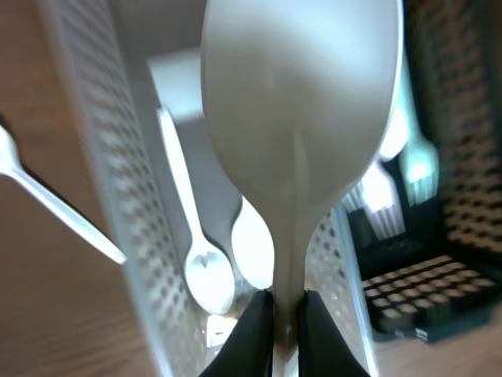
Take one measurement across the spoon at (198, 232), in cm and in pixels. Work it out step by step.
Real size ≈ 16.7 cm
Edges: (169, 114), (219, 314)
Size in pixels = √((219 - 169)² + (314 - 114)²) = 206 px
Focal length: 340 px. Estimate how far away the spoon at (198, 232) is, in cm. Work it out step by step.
Distance from the camera = focal length × real size / size in pixels = 340 × 16.7 / 206 = 27.6 cm
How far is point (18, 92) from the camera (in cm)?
24.9
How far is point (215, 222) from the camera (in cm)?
27.6
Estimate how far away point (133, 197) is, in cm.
21.3
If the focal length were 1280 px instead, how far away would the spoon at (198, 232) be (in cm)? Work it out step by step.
Distance from the camera = focal length × real size / size in pixels = 1280 × 16.7 / 206 = 103.8 cm
